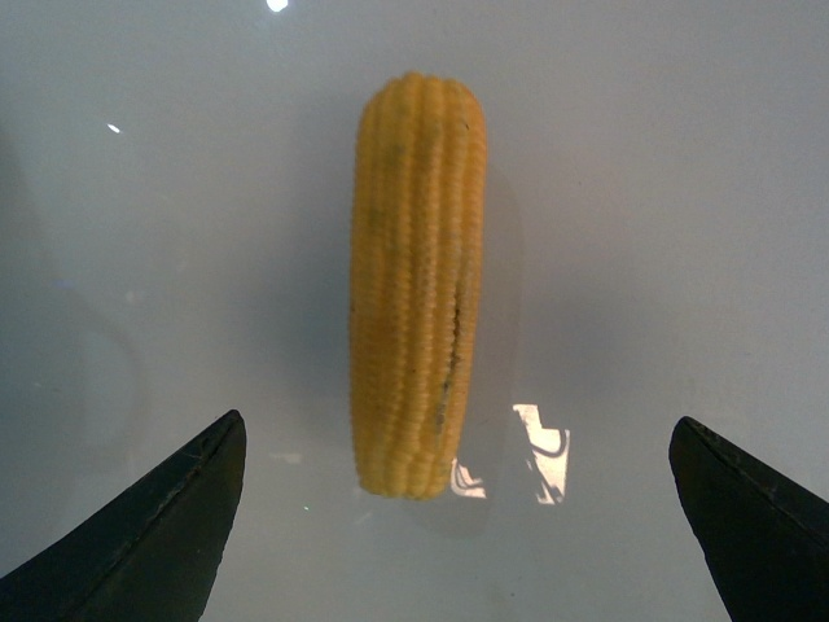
1. Which horizontal and vertical shift centers the end effector on the corn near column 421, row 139?
left: 6 millimetres and up: 35 millimetres
2. From where this photo was taken, how far away is the corn?
approx. 173 millimetres
